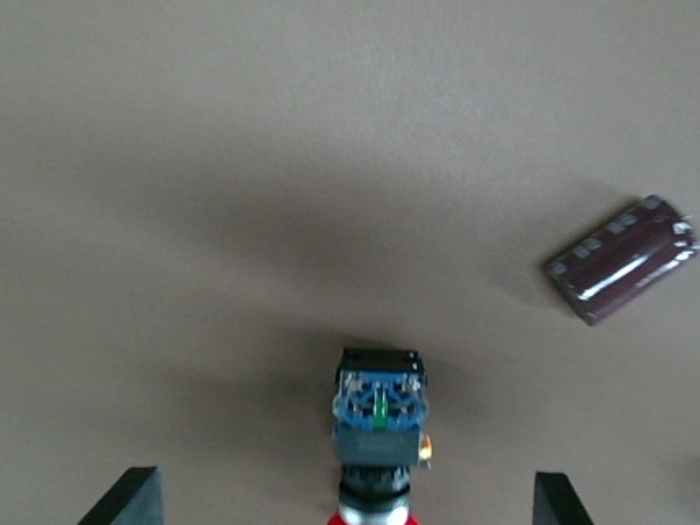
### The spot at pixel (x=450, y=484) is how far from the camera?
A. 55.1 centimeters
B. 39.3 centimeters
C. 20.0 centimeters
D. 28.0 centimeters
D

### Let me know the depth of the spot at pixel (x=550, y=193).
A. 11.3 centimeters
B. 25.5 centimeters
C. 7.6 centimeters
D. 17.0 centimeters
B

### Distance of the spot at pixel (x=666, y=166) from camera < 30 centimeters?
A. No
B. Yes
B

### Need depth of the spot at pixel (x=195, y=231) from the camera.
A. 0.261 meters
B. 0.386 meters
A

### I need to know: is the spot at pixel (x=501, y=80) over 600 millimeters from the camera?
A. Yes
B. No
B

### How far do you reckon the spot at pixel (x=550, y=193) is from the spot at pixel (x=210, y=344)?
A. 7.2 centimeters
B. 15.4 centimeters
B

